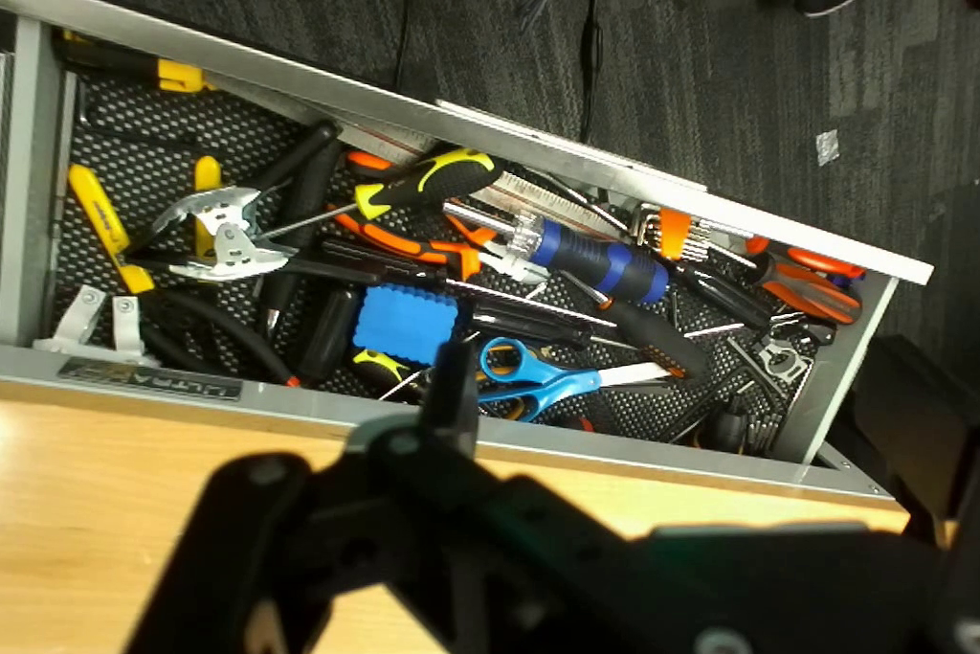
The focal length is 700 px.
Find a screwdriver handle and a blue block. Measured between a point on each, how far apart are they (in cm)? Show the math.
Screwdriver handle: at (456, 173), depth ≈ 40.4 cm
Blue block: at (405, 322), depth ≈ 43.8 cm
Gap in the image plane ≈ 9.2 cm
Depth gap = 43.8 − 40.4 = 3.4 cm
Distance = √(gap in the image plane² + depth gap²) = √(9.2² + 3.4²) = 9.8 cm
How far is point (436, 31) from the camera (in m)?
1.04
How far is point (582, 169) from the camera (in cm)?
43.2
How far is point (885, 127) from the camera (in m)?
1.32
